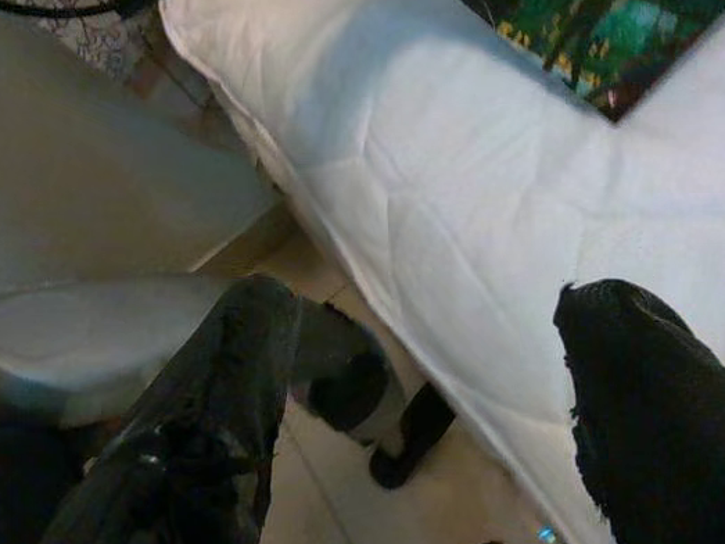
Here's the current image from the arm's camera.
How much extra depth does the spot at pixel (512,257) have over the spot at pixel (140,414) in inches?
7.4 in.

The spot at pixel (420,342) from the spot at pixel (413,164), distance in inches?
3.9 in.

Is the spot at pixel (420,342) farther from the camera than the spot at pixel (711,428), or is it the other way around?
The spot at pixel (420,342).

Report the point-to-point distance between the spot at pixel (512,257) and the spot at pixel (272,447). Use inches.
7.6 in.

